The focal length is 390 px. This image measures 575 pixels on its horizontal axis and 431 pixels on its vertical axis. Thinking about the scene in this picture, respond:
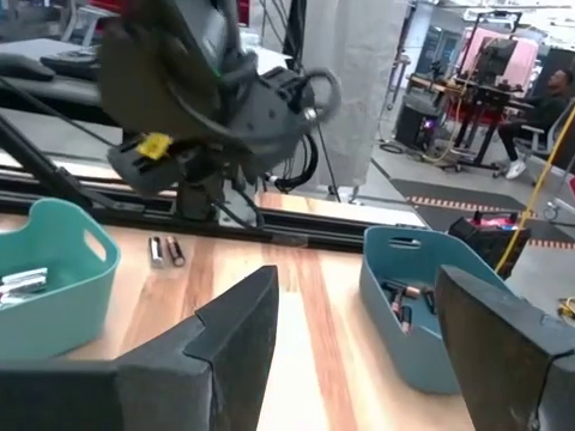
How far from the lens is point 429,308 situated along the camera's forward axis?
18.89 inches

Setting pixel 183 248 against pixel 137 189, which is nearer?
pixel 137 189

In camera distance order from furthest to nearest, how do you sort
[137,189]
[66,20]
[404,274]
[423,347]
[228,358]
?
1. [66,20]
2. [404,274]
3. [423,347]
4. [137,189]
5. [228,358]

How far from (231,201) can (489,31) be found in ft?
14.553

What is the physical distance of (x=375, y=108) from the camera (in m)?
2.135

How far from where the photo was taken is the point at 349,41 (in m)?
1.932

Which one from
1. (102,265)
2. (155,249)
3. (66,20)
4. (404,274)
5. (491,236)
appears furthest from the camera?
(66,20)

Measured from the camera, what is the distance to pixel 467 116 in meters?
4.112

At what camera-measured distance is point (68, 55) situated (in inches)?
36.55

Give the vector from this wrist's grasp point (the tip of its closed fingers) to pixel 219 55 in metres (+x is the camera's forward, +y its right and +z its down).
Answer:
(0.104, -0.055, -0.105)

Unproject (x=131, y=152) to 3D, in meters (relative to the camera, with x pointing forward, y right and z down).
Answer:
(0.297, -0.115, -0.047)

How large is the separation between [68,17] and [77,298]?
14.809 ft

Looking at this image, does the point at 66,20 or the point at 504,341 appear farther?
the point at 66,20

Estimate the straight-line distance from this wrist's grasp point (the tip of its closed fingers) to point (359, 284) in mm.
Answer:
385

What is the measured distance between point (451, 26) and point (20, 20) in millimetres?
4237

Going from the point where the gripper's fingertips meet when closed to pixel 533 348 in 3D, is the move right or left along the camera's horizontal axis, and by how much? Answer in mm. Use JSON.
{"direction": "right", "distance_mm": 21}

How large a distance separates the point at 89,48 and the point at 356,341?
1.068 m

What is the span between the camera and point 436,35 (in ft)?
13.686

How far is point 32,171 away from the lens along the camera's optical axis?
0.475 meters

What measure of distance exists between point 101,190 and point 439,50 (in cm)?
451.5

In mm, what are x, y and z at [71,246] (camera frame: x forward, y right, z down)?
(388, -207, 29)

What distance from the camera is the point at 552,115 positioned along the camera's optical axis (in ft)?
12.008

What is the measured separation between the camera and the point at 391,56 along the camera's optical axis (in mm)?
1997

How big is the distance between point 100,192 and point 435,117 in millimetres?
4307

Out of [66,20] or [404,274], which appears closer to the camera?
[404,274]

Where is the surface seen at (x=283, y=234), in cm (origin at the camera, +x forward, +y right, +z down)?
(54.9, -0.5, 2.6)

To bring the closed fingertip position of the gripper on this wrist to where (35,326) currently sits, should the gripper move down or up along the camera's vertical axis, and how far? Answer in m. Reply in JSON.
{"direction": "down", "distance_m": 0.061}
